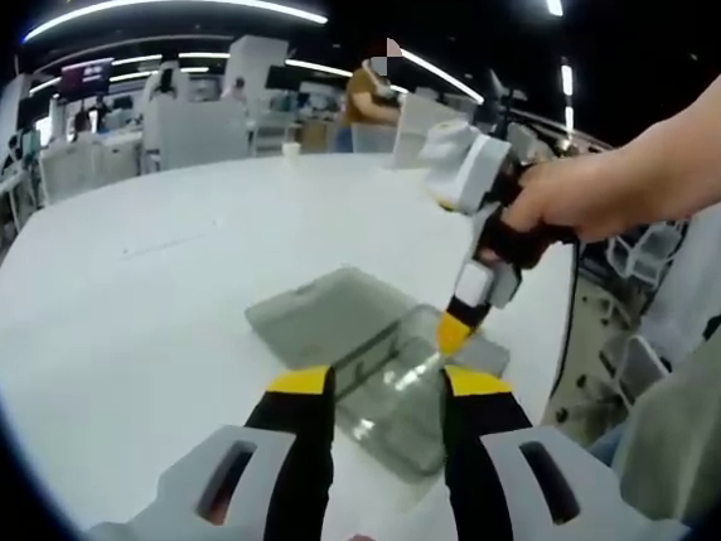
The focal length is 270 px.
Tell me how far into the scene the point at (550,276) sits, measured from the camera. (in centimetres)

Roughly 50.3 centimetres from the viewpoint.

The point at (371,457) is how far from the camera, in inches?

Close to 7.3 inches.

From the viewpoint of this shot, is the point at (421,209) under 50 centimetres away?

no

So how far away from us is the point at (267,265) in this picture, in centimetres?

About 39.5 centimetres from the camera.

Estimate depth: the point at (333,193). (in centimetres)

Estimated at 72.0 centimetres.

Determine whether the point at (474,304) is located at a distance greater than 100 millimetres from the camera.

yes

